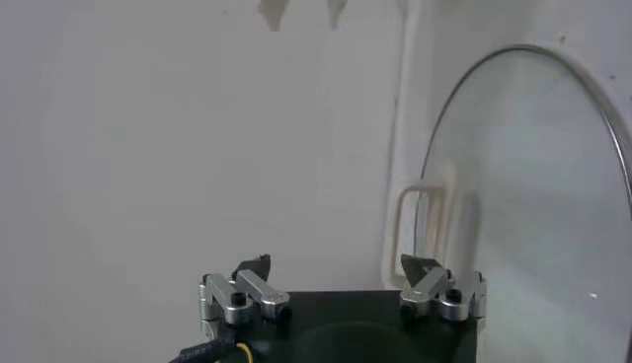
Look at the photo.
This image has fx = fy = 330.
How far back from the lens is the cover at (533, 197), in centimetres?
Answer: 20.6 cm from the camera.
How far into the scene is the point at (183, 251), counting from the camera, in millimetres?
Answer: About 626 mm.
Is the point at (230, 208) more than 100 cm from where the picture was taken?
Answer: No
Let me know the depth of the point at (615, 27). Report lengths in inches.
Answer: The point at (615, 27) sits about 6.3 in away.
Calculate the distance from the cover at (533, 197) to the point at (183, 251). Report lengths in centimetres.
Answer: 59.3 cm
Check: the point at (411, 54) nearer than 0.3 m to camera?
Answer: No
